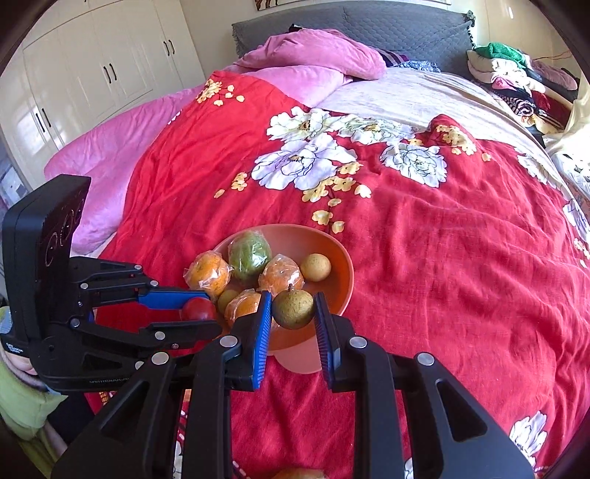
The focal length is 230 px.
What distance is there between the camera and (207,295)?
0.176 metres

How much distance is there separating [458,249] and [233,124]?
41.6 centimetres

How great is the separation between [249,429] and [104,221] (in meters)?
0.431

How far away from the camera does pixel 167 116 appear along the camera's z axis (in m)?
0.371

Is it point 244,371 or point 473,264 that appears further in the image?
point 473,264

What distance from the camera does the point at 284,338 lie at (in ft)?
0.543

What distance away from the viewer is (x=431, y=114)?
0.443m

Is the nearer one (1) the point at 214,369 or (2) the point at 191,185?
(1) the point at 214,369

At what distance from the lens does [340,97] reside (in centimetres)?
58.2

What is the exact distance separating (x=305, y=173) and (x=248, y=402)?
28.1 cm

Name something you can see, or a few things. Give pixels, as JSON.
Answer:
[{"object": "yellow-green sleeve", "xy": [17, 400]}]

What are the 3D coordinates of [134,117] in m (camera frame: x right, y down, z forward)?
(-0.353, -0.282, 0.355)

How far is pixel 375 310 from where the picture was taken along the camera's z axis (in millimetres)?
168

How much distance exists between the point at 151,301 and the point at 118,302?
0.100 feet

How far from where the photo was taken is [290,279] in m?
0.185

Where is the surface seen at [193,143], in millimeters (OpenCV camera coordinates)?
(-182, -183, 360)

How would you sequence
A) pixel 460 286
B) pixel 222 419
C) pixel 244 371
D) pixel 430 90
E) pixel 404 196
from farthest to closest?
pixel 430 90
pixel 404 196
pixel 460 286
pixel 244 371
pixel 222 419

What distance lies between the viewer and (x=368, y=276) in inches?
7.58
